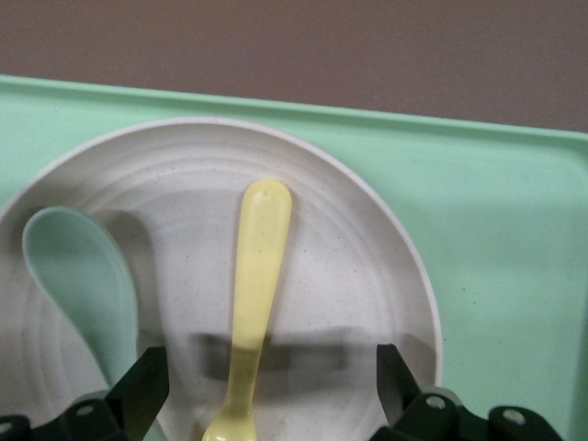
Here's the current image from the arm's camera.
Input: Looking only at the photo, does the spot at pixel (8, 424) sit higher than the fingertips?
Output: no
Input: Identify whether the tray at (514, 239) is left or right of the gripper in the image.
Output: right
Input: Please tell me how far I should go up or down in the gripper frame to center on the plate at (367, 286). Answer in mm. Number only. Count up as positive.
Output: 29
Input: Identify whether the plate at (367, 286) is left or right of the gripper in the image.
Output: right
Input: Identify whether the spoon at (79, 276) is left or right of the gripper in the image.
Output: left
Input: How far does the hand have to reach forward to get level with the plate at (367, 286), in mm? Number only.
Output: 7
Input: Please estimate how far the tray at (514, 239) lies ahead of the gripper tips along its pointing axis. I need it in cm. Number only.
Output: 1.1
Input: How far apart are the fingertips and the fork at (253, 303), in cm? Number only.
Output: 2.6
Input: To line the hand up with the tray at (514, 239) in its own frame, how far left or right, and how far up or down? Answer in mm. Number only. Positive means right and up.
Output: (116, 50)
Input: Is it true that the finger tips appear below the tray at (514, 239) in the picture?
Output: yes
